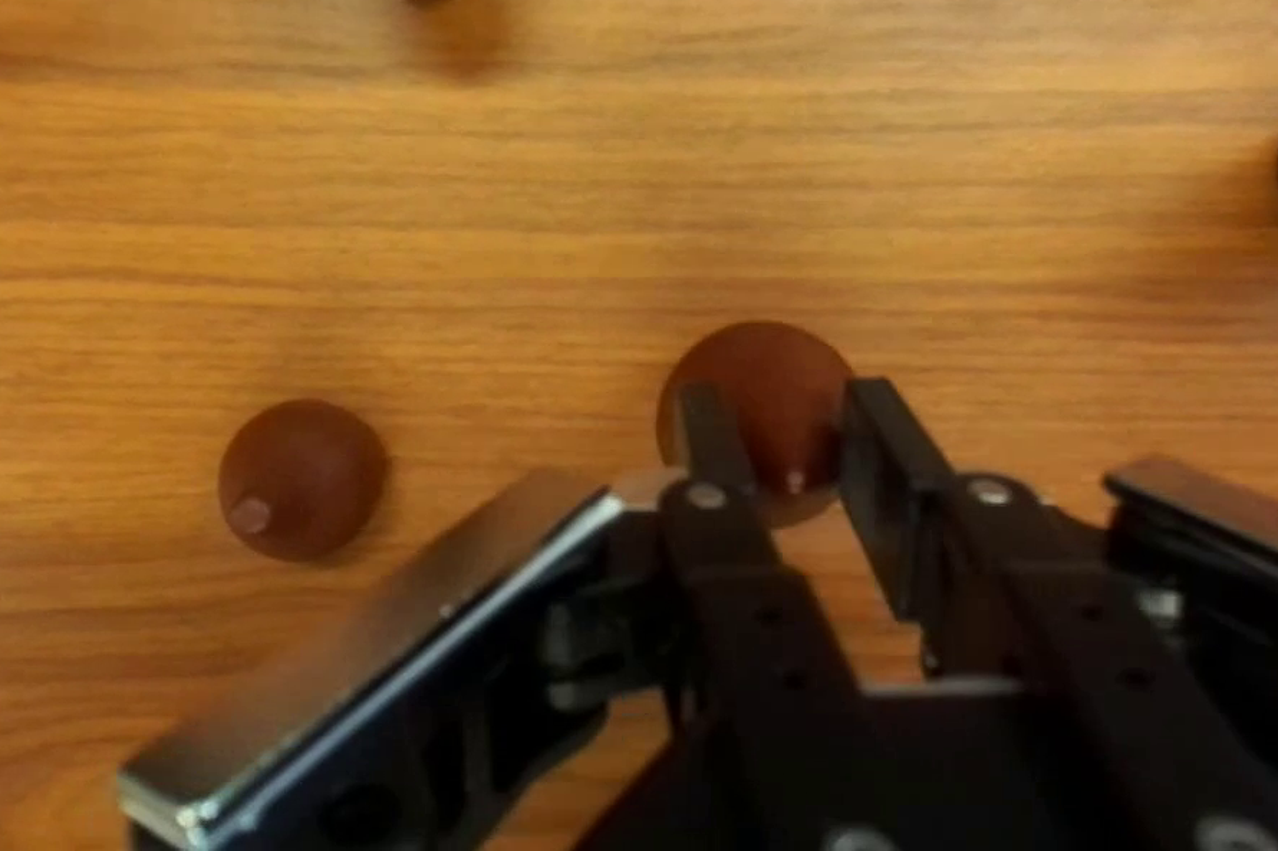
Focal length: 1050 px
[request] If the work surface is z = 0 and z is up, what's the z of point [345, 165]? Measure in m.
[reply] 0.000 metres
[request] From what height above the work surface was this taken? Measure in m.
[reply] 0.229 metres
